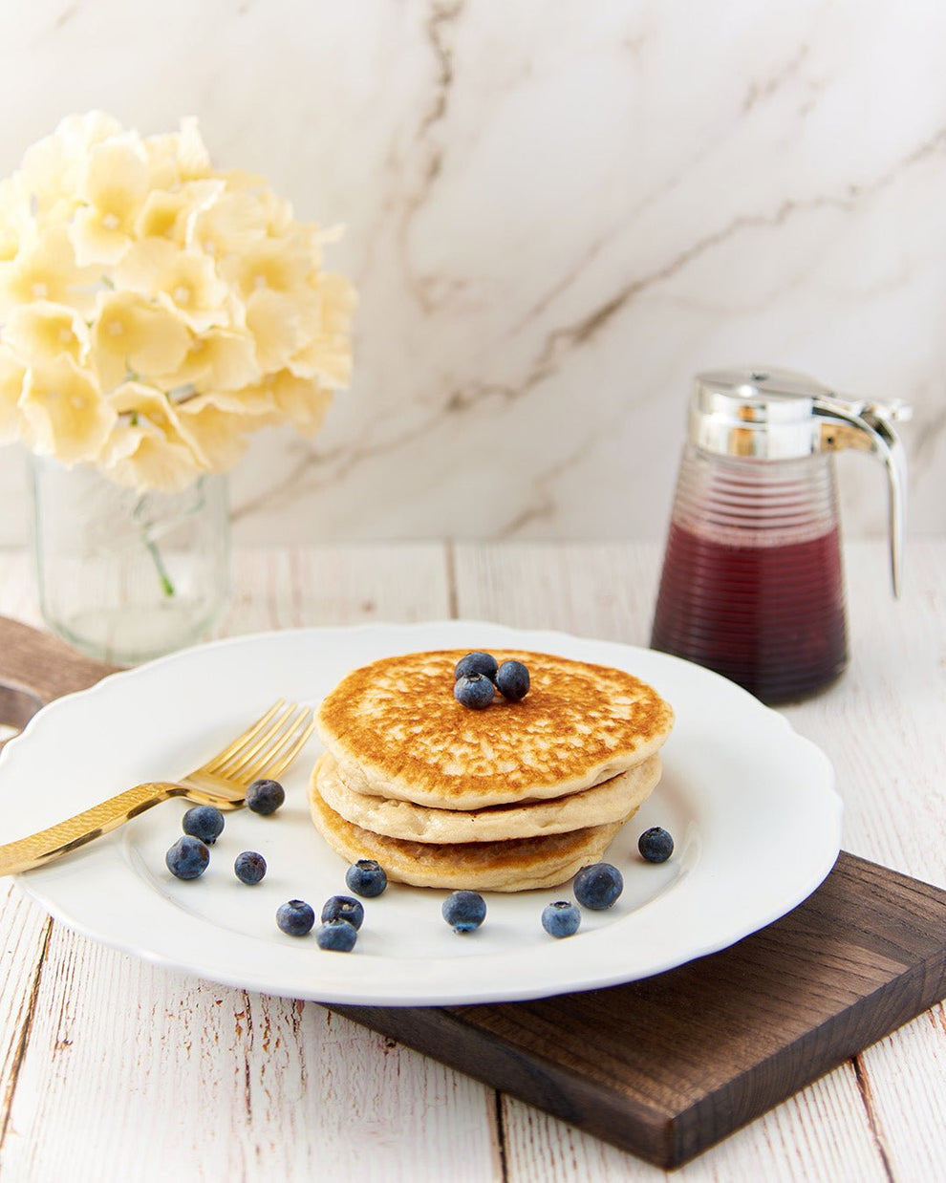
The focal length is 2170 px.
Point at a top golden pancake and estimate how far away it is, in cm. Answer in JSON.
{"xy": [491, 742], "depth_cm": 74.1}
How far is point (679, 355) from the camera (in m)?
1.05
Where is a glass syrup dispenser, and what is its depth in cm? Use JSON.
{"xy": [768, 530], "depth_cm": 89.1}
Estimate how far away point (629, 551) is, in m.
1.07
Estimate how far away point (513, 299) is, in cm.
103.3
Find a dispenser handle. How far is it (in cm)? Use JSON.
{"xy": [884, 445], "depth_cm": 87.4}
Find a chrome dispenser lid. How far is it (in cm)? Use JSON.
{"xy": [798, 428], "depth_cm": 87.5}
